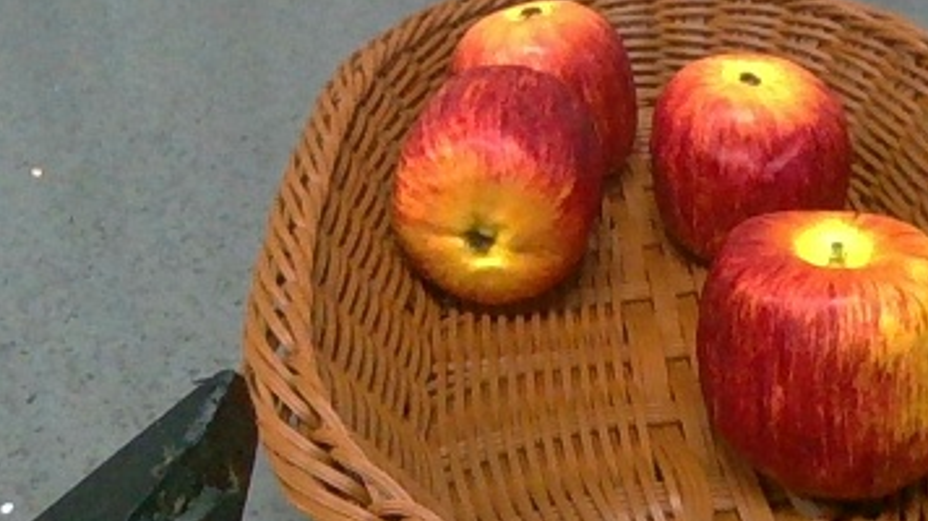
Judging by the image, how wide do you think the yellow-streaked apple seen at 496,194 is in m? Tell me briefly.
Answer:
The real-world width of the yellow-streaked apple seen at 496,194 is close to 0.062 meters.
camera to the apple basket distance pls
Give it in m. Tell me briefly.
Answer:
Looking through the camera, the apple basket is about 0.277 meters away.
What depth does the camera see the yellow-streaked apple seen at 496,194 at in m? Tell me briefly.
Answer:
The depth of the yellow-streaked apple seen at 496,194 is 0.307 meters.
